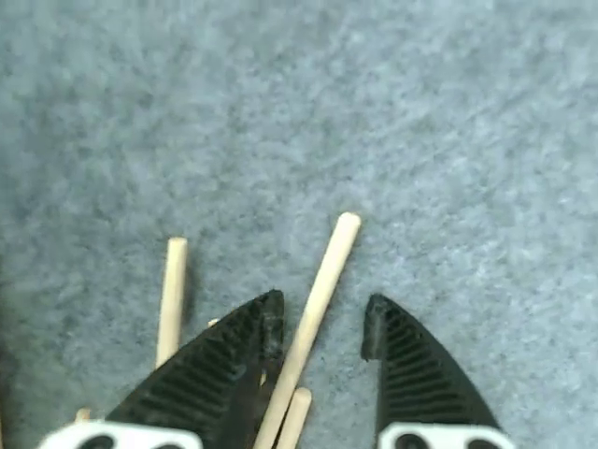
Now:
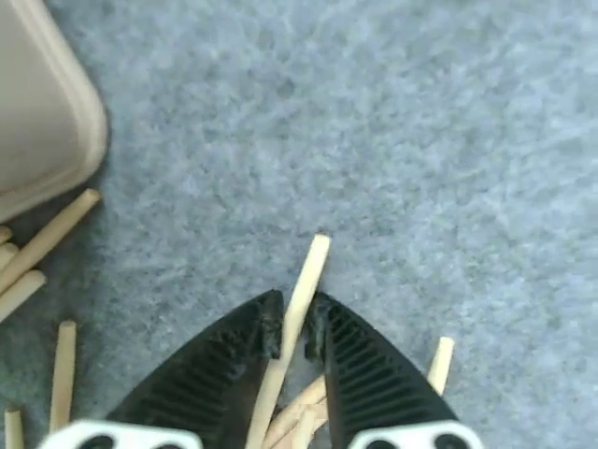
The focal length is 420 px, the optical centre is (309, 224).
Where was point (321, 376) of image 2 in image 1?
hidden
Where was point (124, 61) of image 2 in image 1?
out of view
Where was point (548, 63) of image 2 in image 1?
[386, 47]
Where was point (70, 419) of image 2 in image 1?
[12, 433]
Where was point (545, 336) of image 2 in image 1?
[434, 310]
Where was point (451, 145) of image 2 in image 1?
[311, 138]
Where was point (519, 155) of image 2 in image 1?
[376, 141]
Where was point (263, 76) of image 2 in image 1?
[118, 89]
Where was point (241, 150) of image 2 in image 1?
[113, 163]
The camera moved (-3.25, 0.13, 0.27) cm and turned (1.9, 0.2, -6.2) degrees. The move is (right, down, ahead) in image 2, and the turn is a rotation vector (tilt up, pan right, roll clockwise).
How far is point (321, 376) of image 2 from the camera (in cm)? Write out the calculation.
Match in image 1: hidden, so can't triangulate
Estimated depth: about 12.3 cm
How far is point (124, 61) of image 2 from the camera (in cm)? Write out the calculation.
Match in image 1: out of view, so can't triangulate
Estimated depth: about 10.6 cm
